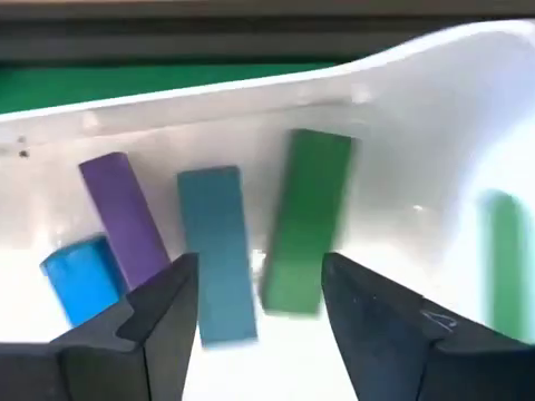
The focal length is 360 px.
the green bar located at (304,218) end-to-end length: 3.0in.
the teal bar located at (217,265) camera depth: 5.8in.
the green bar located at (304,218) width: 1.1in.
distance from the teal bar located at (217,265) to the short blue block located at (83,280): 2.1in.
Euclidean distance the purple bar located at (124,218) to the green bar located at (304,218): 2.8in.
